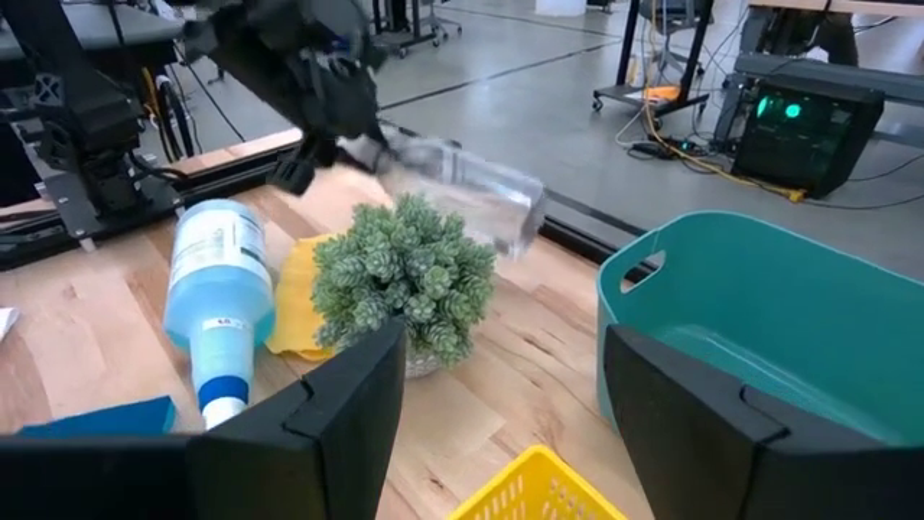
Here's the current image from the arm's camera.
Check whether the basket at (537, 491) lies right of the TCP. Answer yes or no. yes
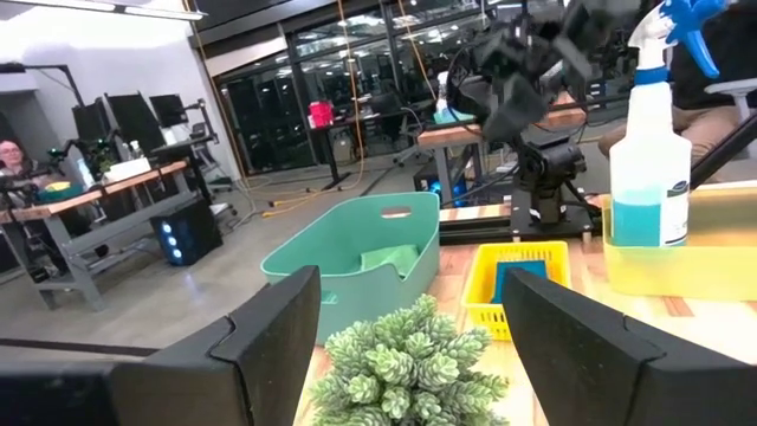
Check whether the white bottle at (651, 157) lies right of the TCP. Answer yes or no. yes
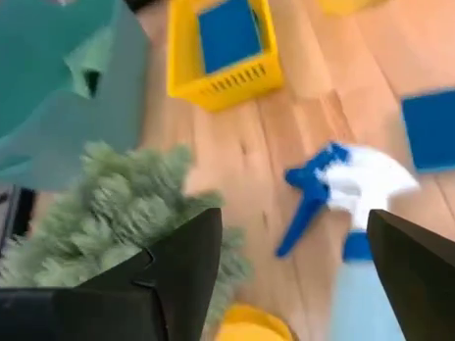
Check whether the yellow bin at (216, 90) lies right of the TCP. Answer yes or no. no
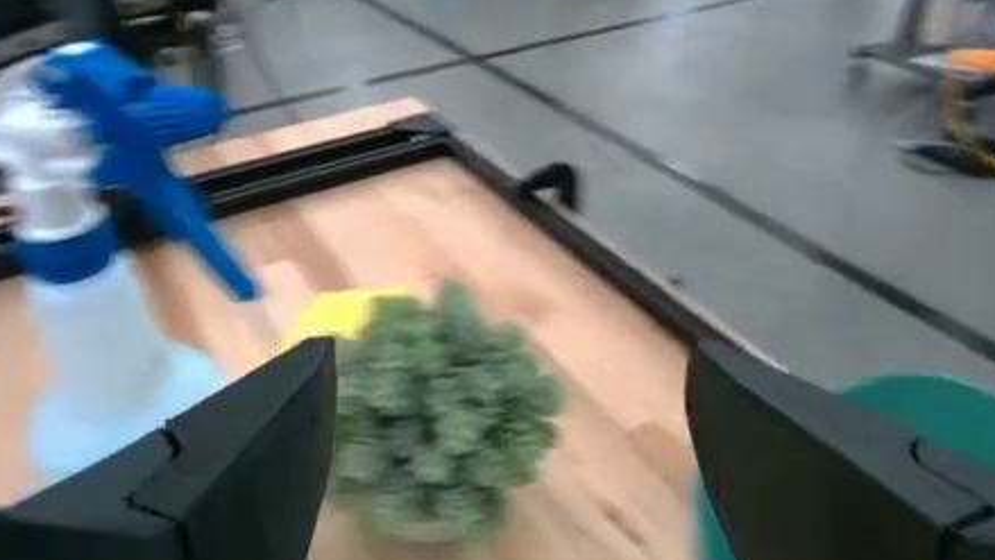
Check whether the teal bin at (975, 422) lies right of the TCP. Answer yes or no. yes
